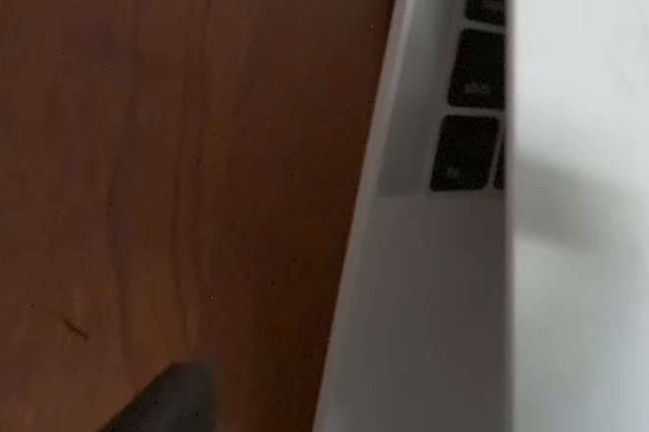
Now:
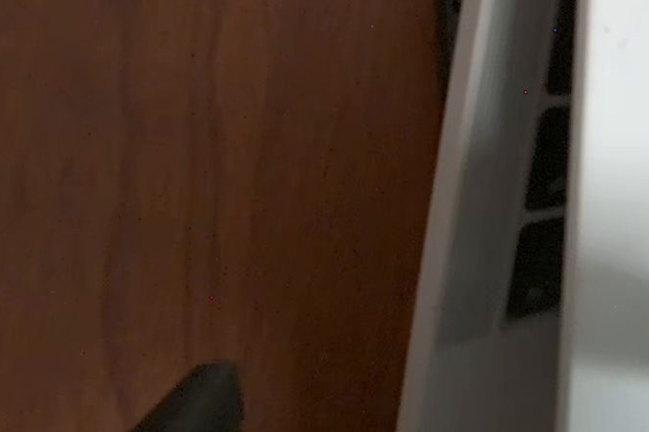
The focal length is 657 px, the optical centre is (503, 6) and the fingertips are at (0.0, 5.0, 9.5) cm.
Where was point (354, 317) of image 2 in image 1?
[308, 239]
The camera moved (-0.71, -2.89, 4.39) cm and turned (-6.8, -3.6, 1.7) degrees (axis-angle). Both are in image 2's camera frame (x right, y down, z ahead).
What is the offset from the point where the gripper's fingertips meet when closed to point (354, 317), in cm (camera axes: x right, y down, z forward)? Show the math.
Match in image 1: (308, 239)
Lens distortion: small
Without the rotation = (308, 239) rotated by (6.8, 3.6, -1.7) degrees = (363, 156)
Disparity in y = 156 − 317 = -161 px
Pixels from centre = 156 − 6 = 150 px
Depth = (focal length × move down − pixels from centre × move ahead) / disparity = (657 × (-2.89) − 150 × 4.39) / (-161) = (-1898.73 − 658.5) / (-161) = -2557.23 / (-161) = 15.9 cm
Right of the camera ≈ -3.6 cm
Down from the camera ≈ 7.1 cm
From the fingertips = (right, down, depth) − fingertips = (-3.6, 7.1, 15.9) − (0.0, 5.0, 9.5) = (-3.6, 2.1, 6.4) cm
Between the fingers? no
